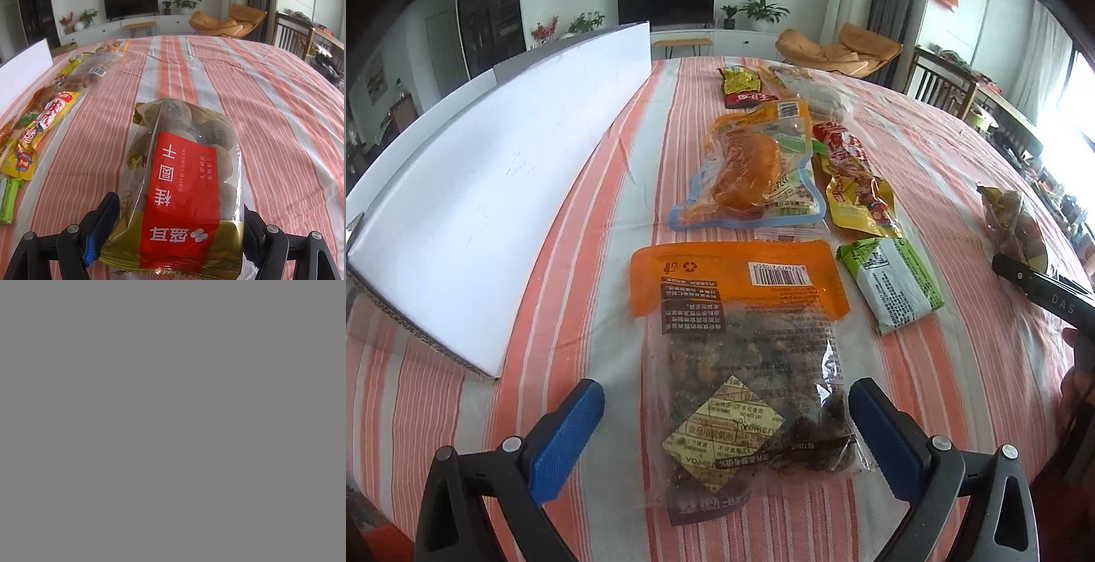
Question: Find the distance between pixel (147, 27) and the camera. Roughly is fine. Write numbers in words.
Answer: Two hundred seventeen centimetres

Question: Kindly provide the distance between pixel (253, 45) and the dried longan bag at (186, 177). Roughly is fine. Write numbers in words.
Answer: Fifty-six centimetres

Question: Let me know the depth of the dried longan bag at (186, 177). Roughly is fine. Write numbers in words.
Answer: Eight centimetres

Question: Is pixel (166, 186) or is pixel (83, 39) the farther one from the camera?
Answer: Pixel (83, 39)

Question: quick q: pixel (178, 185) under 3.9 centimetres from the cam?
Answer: No

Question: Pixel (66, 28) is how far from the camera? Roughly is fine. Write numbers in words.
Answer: Two hundred eleven centimetres

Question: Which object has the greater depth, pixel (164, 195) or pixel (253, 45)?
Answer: Pixel (253, 45)

